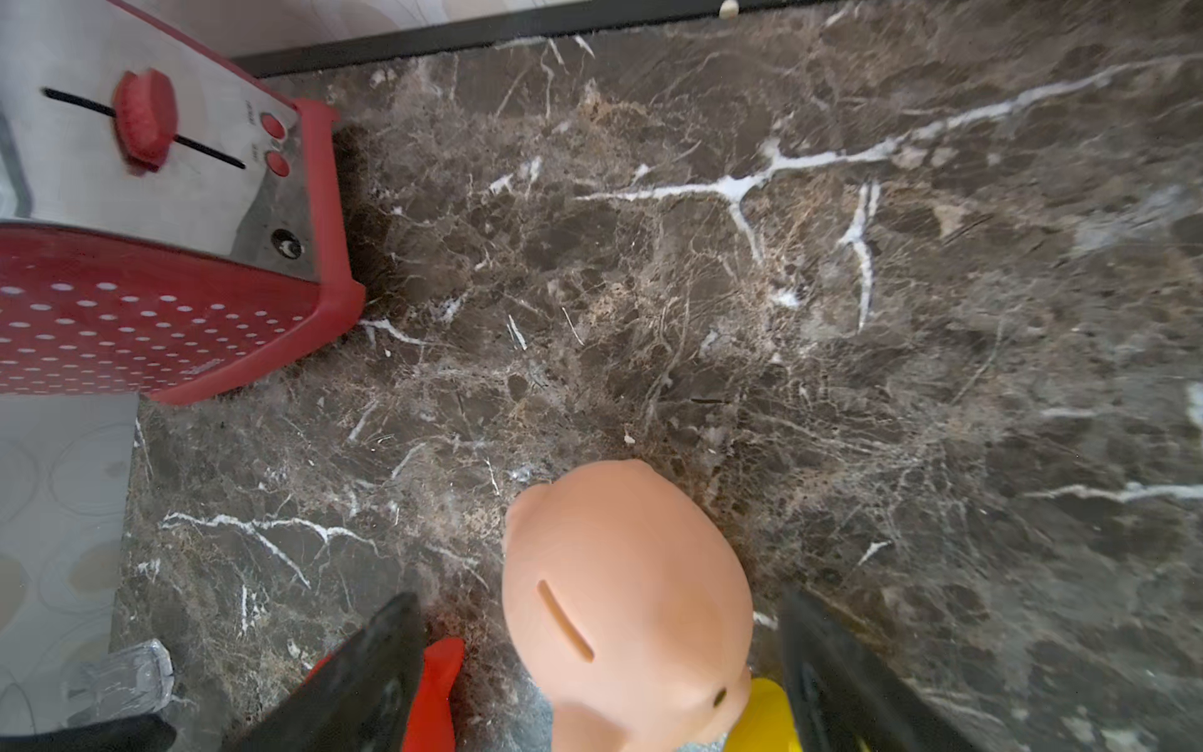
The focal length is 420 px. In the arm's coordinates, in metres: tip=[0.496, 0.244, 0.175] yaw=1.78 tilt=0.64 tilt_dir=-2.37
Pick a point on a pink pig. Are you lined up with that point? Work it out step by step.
Pink pig: pixel (626, 606)
Spot straight below the gripper: (680, 518)
Offset right in the image ≈ -0.014 m
Offset up in the image ≈ -0.025 m
Image right, in the arm's axes = (cos(yaw), sin(yaw)) = (cos(1.78), sin(1.78)) = (-0.208, 0.978)
Image up, in the arm's axes = (-sin(yaw), cos(yaw)) = (-0.978, -0.208)
Move = offset right · image right + offset up · image up = -0.014 · (-0.208, 0.978) + (-0.025) · (-0.978, -0.208) = (0.027, -0.008) m
New position = tip + move = (0.496, 0.244) + (0.027, -0.008) = (0.523, 0.236) m
Length of the move = √(0.027² + (-0.008)²) = 0.028 m
Lined up (within 0.02 m)? 0.028 ≥ 0.02, so no
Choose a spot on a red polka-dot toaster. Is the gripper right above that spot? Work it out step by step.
Red polka-dot toaster: pixel (161, 261)
Spot straight below the gripper: (680, 518)
Offset right in the image ≈ -0.264 m
Offset up in the image ≈ 0.113 m
Image right, in the arm's axes = (cos(yaw), sin(yaw)) = (cos(1.78), sin(1.78)) = (-0.208, 0.978)
Image up, in the arm's axes = (-sin(yaw), cos(yaw)) = (-0.978, -0.208)
Move = offset right · image right + offset up · image up = -0.264 · (-0.208, 0.978) + 0.113 · (-0.978, -0.208) = (-0.056, -0.282) m
New position = tip + move = (0.496, 0.244) + (-0.056, -0.282) = (0.440, -0.038) m
Length of the move = √((-0.056)² + (-0.282)²) = 0.288 m
Lined up (within 0.02 m)? 0.288 ≥ 0.02, so no
